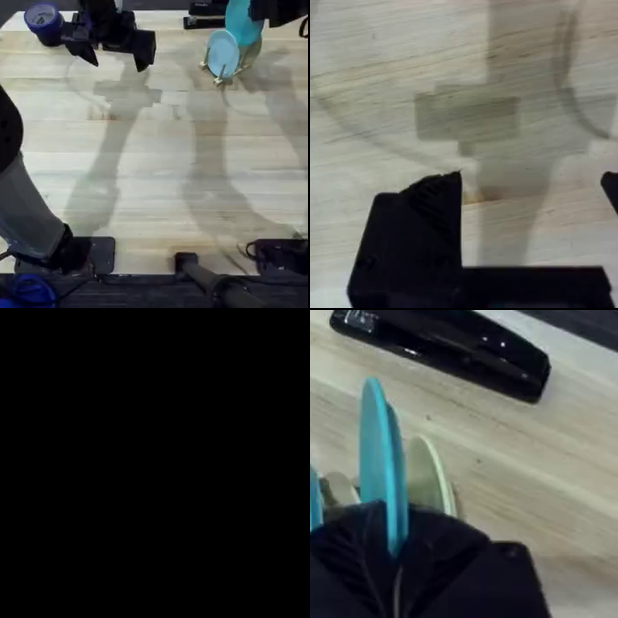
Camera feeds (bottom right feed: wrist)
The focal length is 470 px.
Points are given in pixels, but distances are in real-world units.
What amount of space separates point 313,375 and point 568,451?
0.710ft

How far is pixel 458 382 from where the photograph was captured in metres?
0.398

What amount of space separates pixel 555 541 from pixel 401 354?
19.4 centimetres

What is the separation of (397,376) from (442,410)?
47mm

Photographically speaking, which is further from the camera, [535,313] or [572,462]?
[535,313]

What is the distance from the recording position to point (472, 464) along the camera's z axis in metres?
0.381

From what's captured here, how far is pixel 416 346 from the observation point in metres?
0.391

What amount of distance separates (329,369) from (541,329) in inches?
7.18

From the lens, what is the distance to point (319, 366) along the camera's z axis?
0.384 m

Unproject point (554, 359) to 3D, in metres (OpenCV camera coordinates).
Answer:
(0.073, -0.087, 0.416)

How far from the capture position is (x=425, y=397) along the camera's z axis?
0.391m

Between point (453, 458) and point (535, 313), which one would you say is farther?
point (535, 313)

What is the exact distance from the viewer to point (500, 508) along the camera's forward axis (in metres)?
0.375

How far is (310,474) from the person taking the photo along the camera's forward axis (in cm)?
25.4

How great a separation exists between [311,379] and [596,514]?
252mm

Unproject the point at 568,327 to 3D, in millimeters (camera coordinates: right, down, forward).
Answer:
(295, -396, 1450)

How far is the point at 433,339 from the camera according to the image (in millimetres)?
376

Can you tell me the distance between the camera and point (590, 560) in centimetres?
37.4

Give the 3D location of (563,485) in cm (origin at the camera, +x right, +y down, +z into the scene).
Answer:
(7.6, 1.7, 38.7)

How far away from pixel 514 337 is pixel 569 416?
81 mm
